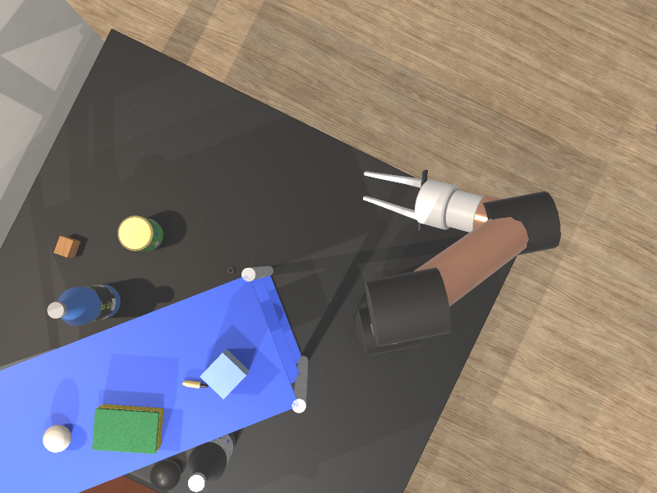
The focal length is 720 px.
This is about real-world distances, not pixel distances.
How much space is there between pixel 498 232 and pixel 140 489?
1424 millimetres

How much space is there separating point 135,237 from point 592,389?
1668 mm

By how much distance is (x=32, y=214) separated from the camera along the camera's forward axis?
5.305 ft

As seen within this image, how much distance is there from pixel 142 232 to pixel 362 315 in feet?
1.611

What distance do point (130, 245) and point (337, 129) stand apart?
1.101 m

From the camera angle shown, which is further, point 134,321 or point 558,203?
point 558,203

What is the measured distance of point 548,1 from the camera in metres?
2.464

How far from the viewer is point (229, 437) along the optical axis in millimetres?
1568

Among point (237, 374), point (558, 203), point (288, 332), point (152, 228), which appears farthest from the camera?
point (558, 203)

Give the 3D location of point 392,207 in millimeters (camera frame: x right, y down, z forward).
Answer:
(125, -76, 1405)

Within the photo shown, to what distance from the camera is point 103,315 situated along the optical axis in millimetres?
1515

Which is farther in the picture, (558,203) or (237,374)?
(558,203)

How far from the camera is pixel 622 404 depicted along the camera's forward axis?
2438 mm

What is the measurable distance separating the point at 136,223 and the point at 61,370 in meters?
0.473

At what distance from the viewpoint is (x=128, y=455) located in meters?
1.102

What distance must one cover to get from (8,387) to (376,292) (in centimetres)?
57.8

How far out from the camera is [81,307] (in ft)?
4.574

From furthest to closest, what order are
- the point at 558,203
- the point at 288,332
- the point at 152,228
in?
the point at 558,203 → the point at 288,332 → the point at 152,228

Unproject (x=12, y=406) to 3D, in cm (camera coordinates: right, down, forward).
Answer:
(-48.1, 24.3, 110.0)

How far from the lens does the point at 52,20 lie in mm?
1610

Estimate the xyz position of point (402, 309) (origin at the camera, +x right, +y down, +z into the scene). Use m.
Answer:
(0.108, 0.092, 1.059)

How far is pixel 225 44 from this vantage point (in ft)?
7.994
